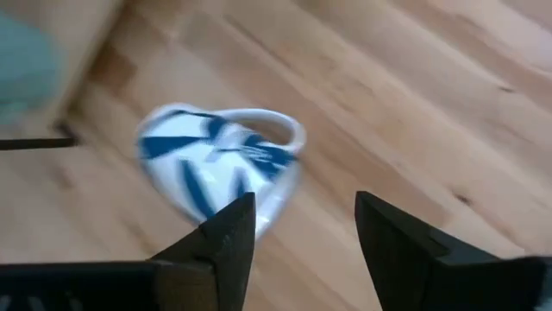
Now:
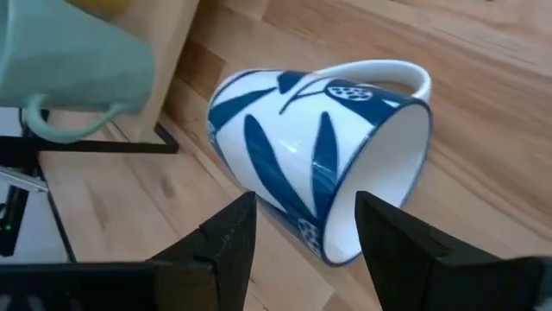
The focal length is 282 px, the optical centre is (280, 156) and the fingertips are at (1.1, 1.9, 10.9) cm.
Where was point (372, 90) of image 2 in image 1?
[271, 151]
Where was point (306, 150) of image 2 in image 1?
[225, 192]
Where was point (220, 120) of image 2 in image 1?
[155, 150]
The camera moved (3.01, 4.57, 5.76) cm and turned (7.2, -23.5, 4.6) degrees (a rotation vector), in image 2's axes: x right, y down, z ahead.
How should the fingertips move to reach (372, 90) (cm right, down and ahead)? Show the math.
Match in image 1: (271, 151)
Lens distortion: small
Corrected for the turn = (271, 151) rotated by (-7.2, 23.5, -4.6) degrees = (394, 184)
Parallax in y = 184 - 90 = 94 px
Pixels from centre = 184 - 156 = 28 px
Depth = (focal length * move down - pixels from centre * move ahead) / parallax = (282 * 4.57 - 28 * 5.76) / 94 = (1288.74 - 161.28) / 94 = 1127.46 / 94 = 12.0 cm
Right of the camera = (x - centre x) * depth / focal length = (372 - 280) * 12.0 / 282 = 3.9 cm
Down from the camera = (y - centre y) * depth / focal length = (90 - 156) * 12.0 / 282 = -2.8 cm
Offset = (right, down, depth) - fingertips = (3.9, -2.8, 12.0) - (1.1, 1.9, 10.9) = (2.8, -4.7, 1.1) cm
Would the fingertips close on that exact spot? no
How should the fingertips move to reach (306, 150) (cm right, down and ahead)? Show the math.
Match in image 1: (225, 192)
Lens distortion: small
Corrected for the turn = (225, 192) rotated by (-7.2, 23.5, -4.6) degrees = (347, 229)
Parallax in y = 229 - 150 = 79 px
Pixels from centre = 229 - 156 = 73 px
Depth = (focal length * move down - pixels from centre * move ahead) / parallax = (282 * 4.57 - 73 * 5.76) / 79 = (1288.74 - 420.48) / 79 = 868.26 / 79 = 11.0 cm
Right of the camera = (x - centre x) * depth / focal length = (306 - 280) * 11.0 / 282 = 1.0 cm
Down from the camera = (y - centre y) * depth / focal length = (150 - 156) * 11.0 / 282 = -0.2 cm
Offset = (right, down, depth) - fingertips = (1.0, -0.2, 11.0) - (1.1, 1.9, 10.9) = (-0.1, -2.1, 0.1) cm
Would the fingertips close on that exact spot? no
